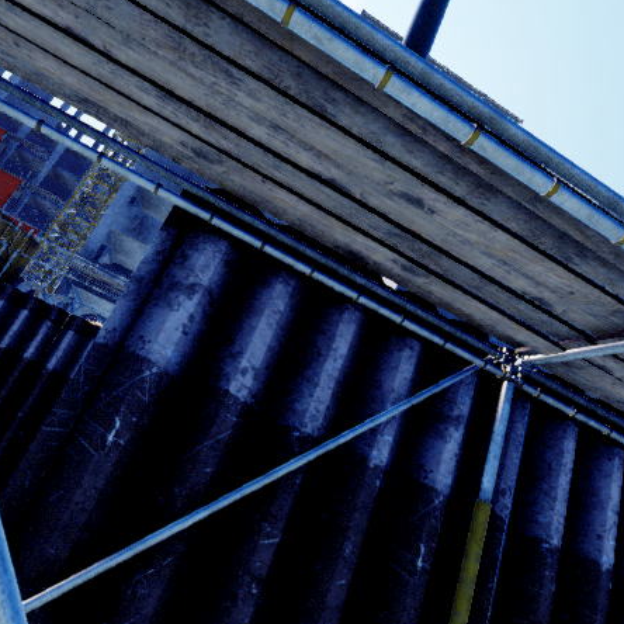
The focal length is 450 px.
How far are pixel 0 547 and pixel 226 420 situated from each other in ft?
6.00

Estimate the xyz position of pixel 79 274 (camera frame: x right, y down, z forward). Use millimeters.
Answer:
(-12968, -2088, 24603)

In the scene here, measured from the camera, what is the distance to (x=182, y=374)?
2656mm

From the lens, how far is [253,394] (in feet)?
8.94

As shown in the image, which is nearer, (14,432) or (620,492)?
(620,492)

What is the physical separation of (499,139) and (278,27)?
35.4 inches

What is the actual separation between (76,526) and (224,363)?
1114 millimetres

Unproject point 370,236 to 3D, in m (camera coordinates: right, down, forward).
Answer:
(0.33, -0.43, 2.55)

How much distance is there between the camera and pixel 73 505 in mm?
2227

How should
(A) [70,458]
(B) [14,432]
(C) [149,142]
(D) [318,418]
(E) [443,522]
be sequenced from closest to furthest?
(A) [70,458] → (C) [149,142] → (D) [318,418] → (E) [443,522] → (B) [14,432]

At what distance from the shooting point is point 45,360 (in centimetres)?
938

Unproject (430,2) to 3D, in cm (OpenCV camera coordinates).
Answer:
(135, -356, 516)

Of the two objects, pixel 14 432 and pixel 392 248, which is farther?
pixel 14 432

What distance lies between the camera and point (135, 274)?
2.90m

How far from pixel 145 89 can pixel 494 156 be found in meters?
1.62

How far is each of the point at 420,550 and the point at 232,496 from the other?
128 cm

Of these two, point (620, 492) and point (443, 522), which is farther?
point (620, 492)

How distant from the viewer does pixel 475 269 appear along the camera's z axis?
100.0 inches

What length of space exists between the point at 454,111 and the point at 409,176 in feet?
1.77

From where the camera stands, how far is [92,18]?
184 cm

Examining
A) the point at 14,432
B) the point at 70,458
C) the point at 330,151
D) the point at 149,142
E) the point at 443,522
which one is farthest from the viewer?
the point at 14,432

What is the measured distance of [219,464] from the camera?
255 centimetres

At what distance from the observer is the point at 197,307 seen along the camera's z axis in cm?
269
